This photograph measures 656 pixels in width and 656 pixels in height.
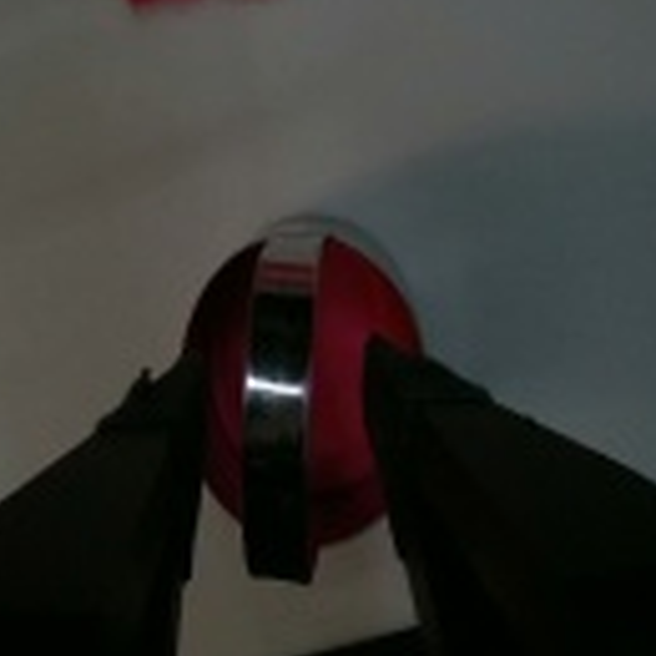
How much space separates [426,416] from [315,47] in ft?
0.338

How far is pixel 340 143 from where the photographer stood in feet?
0.647

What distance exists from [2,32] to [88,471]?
136mm

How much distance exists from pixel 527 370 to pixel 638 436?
0.095 ft

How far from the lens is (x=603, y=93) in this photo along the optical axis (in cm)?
19.2

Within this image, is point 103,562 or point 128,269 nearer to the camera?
point 103,562

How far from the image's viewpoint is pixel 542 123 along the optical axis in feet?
0.635

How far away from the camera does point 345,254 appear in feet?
0.574

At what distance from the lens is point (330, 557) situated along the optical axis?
0.212 m

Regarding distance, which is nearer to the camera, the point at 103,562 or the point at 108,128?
the point at 103,562

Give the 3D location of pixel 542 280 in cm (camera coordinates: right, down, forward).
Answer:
(5.2, -0.9, 19.9)

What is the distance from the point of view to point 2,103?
201mm

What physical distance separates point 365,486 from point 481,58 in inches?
3.20

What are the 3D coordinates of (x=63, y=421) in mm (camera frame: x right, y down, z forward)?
(-73, 19, 212)

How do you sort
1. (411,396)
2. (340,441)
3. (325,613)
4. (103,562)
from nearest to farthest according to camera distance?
(103,562) → (411,396) → (340,441) → (325,613)

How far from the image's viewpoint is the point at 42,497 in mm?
91

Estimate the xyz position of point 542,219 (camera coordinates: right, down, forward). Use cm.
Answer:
(5.1, -2.0, 19.7)

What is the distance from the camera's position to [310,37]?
19.4cm

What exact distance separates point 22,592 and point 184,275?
13.3 cm

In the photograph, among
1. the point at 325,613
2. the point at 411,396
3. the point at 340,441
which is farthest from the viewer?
the point at 325,613

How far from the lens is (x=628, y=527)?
3.35 inches

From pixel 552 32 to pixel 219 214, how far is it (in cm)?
8.7
